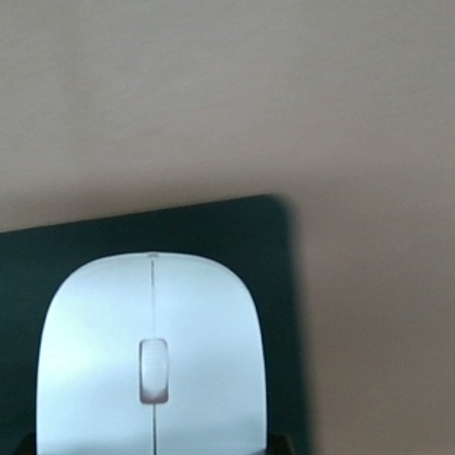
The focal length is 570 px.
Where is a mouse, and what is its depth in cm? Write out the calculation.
Location: (151, 409)
Edges: (37, 421), (265, 421)
Size in the image = 265 - 37 = 228 px
True size ~ 5.7 cm
Distance = focal length * true size / size in the image = 570 * 5.7 / 228 = 14.2 cm
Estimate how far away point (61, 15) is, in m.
0.224
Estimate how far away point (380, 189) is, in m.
0.248
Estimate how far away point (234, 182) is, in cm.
24.2
